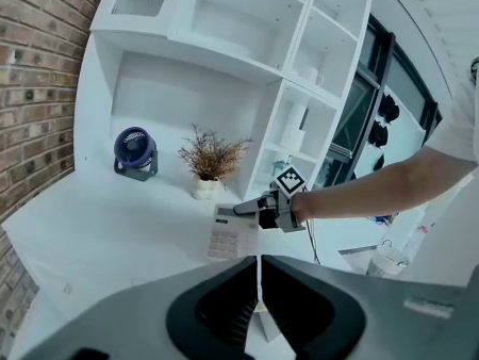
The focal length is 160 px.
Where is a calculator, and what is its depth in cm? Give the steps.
Position in the image: (233, 233)
Edge pixels: (212, 231), (257, 234)
Size in pixels = √((257 - 212)² + (234 - 231)²) = 45 px
Physical size ≈ 10.9 cm
Distance = focal length · physical size / size in pixels = 160 · 10.9 / 45 = 38.8 cm
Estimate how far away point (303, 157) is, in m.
0.66
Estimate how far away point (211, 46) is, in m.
0.41
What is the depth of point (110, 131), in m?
0.63
